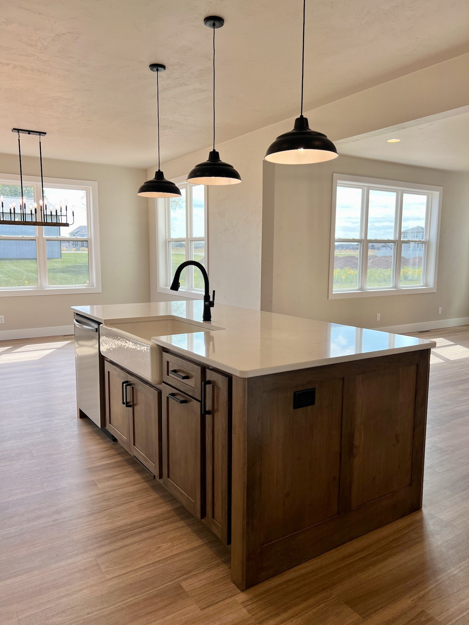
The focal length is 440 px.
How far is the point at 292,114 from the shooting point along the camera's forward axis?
4660 millimetres

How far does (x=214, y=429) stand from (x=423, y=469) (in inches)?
48.6

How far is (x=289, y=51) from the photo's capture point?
3.25 metres

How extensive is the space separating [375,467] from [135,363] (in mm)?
1372

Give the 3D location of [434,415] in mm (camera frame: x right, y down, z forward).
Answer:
(1674, 865, 3723)

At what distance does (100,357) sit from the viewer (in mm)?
3115

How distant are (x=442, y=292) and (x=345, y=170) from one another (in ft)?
10.5

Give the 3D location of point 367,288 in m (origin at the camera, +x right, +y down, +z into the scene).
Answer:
(2.11, -0.38, 7.08)

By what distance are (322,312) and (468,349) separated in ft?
6.99

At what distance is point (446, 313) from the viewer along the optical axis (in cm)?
814

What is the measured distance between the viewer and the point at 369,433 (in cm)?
209

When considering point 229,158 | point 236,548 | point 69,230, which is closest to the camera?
point 236,548

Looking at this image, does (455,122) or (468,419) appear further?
(455,122)

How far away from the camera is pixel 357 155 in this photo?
20.8 feet

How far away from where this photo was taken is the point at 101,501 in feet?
7.93

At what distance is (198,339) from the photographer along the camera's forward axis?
2260mm

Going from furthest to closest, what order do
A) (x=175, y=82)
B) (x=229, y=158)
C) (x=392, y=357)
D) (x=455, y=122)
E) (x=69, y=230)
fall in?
(x=69, y=230) → (x=229, y=158) → (x=455, y=122) → (x=175, y=82) → (x=392, y=357)

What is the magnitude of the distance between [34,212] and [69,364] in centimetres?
291

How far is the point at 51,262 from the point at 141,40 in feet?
16.0

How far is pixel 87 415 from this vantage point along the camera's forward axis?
11.6 ft

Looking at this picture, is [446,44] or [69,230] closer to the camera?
[446,44]

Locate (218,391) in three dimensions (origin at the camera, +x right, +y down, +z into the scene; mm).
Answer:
(-69, 330, 1864)

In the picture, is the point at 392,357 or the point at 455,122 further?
the point at 455,122
